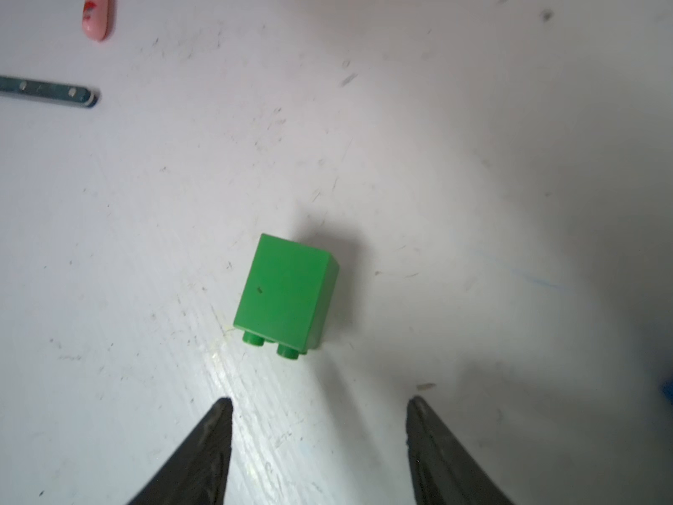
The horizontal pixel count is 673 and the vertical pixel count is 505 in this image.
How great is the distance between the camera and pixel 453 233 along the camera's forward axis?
0.465 feet

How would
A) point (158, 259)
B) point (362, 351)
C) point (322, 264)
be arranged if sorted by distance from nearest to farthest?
point (322, 264) → point (362, 351) → point (158, 259)

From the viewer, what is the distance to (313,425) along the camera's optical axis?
0.132m

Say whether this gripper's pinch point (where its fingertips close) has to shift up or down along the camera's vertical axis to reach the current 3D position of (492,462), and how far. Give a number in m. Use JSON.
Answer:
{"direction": "down", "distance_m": 0.031}

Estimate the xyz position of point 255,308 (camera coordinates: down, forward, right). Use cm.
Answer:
(2.1, 11.4, -3.3)

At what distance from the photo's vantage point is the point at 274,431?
0.133 meters

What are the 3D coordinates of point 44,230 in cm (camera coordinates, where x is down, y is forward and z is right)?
(-1.3, 17.0, -18.8)

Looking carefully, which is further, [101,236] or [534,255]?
[101,236]

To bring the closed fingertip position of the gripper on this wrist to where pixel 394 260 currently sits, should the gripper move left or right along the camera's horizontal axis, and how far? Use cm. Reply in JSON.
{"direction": "right", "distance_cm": 3.4}

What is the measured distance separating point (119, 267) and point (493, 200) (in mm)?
206

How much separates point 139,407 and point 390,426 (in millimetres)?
127

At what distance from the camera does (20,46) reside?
209 millimetres

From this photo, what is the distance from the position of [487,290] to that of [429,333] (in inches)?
1.27

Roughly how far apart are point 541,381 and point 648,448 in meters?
0.040

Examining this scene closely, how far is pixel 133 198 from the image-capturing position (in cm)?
16.7

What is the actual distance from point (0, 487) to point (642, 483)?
0.978ft

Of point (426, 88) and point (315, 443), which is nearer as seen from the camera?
point (315, 443)

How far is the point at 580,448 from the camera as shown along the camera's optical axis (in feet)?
0.393

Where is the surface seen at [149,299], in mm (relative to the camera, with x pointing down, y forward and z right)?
(24, 152, -105)

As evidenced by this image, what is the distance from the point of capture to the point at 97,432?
0.141m

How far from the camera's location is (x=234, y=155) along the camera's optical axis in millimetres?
164

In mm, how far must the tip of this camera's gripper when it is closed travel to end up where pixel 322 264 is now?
49

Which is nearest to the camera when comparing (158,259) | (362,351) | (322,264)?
(322,264)

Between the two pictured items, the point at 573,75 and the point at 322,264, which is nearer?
the point at 322,264

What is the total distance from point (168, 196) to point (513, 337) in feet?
0.634

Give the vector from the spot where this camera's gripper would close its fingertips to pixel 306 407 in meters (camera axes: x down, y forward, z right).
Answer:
(0.019, 0.038, -0.009)

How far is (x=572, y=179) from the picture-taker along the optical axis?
0.141m
